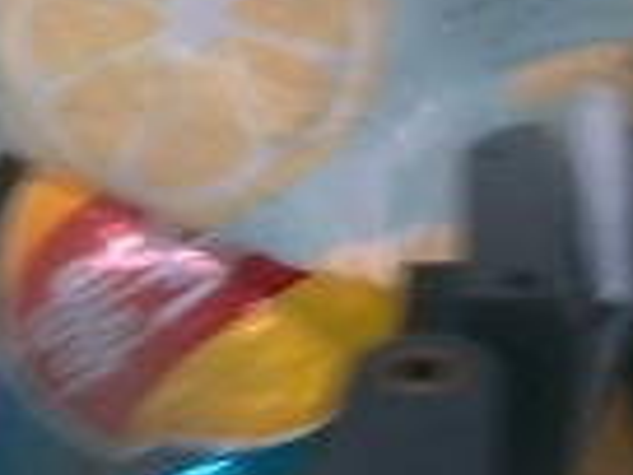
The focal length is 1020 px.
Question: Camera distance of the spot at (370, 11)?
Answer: 118 millimeters

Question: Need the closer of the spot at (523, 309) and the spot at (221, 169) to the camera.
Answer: the spot at (523, 309)

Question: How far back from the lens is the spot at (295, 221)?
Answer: 116 millimeters

